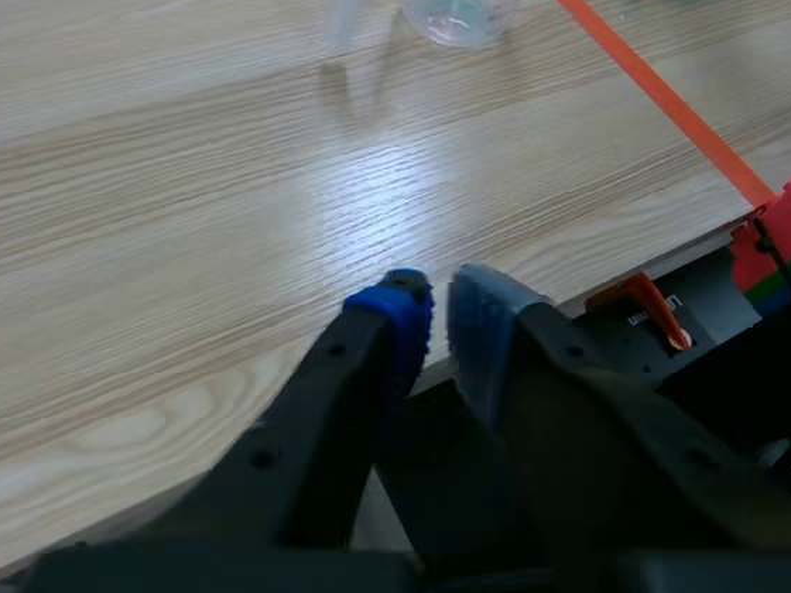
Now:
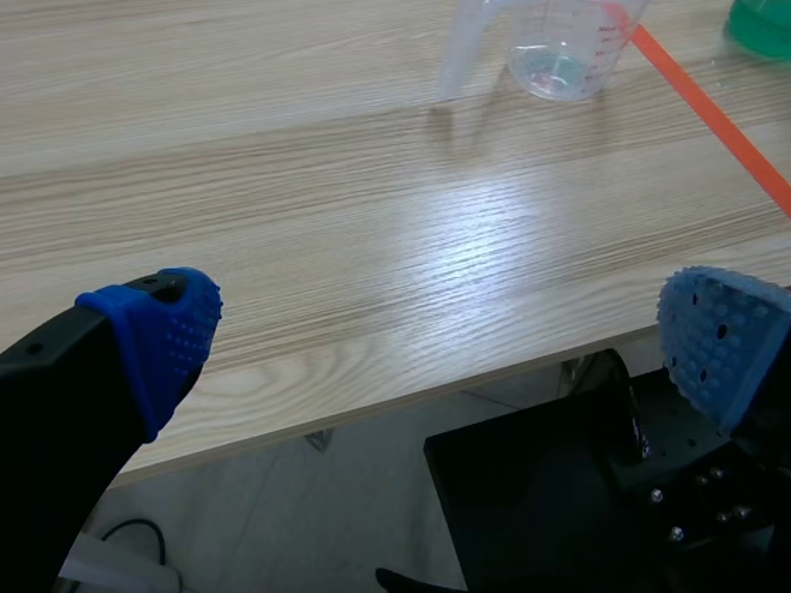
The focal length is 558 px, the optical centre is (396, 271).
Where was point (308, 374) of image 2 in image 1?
[214, 405]
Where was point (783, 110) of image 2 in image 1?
[688, 41]
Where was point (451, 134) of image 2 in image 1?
[347, 95]
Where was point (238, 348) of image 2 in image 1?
[124, 385]
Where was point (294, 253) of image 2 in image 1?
[179, 259]
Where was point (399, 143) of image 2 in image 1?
[288, 111]
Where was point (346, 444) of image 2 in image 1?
hidden
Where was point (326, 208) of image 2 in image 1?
[212, 198]
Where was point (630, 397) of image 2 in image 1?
hidden
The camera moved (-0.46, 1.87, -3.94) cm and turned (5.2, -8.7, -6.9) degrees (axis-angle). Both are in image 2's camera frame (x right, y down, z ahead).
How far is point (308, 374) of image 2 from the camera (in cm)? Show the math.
Match in image 1: (214, 405)
Lens distortion: small
Without the rotation = (214, 405) rotated by (-5.2, 8.7, 6.9) degrees = (283, 436)
Disparity in y = 436 − 374 = 62 px
Pixels from centre = 436 − 271 = 165 px
Depth = (focal length × move down − pixels from centre × move ahead) / disparity = (558 × 1.87 − 165 × (-3.94)) / 62 = (1043.46 − (-650.1)) / 62 = 1693.56 / 62 = 27.3 cm
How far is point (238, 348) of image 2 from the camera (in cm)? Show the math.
Match in image 1: (124, 385)
Lens distortion: small
Without the rotation = (124, 385) rotated by (-5.2, 8.7, 6.9) degrees = (204, 403)
Disparity in y = 403 − 348 = 55 px
Pixels from centre = 403 − 271 = 132 px
Depth = (focal length × move down − pixels from centre × move ahead) / disparity = (558 × 1.87 − 132 × (-3.94)) / 55 = (1043.46 − (-520.08)) / 55 = 1563.54 / 55 = 28.4 cm
